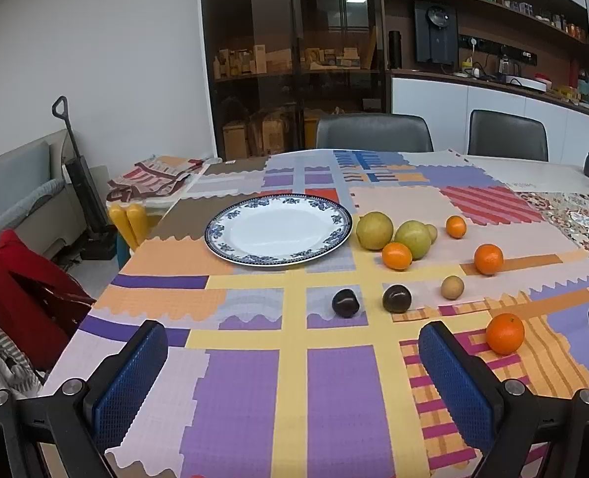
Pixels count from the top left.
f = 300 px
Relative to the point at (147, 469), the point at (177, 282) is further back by 201mm.
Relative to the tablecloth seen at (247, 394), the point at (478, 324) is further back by 39mm.
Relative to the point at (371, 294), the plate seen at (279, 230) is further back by 135mm.
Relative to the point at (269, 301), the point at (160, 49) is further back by 1082mm.
